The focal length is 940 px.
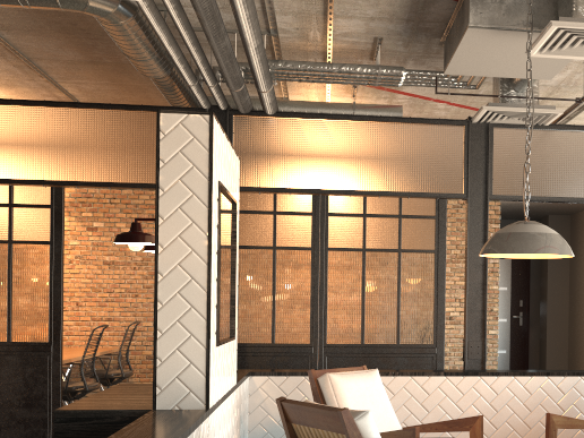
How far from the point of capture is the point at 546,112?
6.78m

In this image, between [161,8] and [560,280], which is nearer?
[161,8]

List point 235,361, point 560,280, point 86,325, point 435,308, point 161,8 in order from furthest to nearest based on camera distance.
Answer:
1. point 560,280
2. point 86,325
3. point 435,308
4. point 161,8
5. point 235,361

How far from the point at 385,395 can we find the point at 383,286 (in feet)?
8.60

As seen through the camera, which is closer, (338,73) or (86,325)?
(338,73)

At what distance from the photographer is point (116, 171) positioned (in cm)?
735

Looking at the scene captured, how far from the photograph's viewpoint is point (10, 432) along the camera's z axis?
27.1 feet

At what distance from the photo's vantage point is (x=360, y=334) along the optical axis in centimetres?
823

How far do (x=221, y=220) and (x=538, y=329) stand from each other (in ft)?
35.1

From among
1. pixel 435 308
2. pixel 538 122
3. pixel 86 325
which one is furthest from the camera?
pixel 86 325

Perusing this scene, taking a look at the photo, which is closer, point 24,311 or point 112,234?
point 24,311

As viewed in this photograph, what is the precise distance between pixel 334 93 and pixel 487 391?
10.3 feet

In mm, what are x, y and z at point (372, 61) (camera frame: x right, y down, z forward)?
(613, -1161, 7146)

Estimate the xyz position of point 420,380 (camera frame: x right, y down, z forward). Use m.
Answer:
(0.88, 1.11, 6.40)

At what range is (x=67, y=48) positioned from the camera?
7.36m

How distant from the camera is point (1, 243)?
27.6 feet

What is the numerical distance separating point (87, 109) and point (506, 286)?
8.67 m

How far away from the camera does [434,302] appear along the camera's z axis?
8.22m

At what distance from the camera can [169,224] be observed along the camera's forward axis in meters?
4.25

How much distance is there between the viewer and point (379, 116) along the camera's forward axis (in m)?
7.28

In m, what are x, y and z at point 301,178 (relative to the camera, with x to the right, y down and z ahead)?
(0.09, -0.30, 7.31)

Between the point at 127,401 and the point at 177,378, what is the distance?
0.47 meters

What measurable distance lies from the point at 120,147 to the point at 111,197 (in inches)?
192
